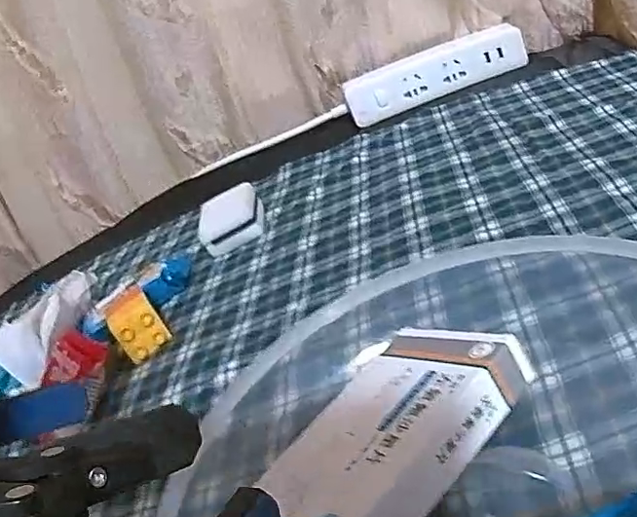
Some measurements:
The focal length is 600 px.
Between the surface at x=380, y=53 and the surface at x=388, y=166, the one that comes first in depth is the surface at x=388, y=166.
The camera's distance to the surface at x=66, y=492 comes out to 122 millimeters.
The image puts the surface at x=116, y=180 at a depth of 677 millimeters.
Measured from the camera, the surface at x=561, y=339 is 228 millimeters away.
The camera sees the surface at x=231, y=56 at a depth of 602 millimeters.
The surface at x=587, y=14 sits 555 millimeters from the camera.
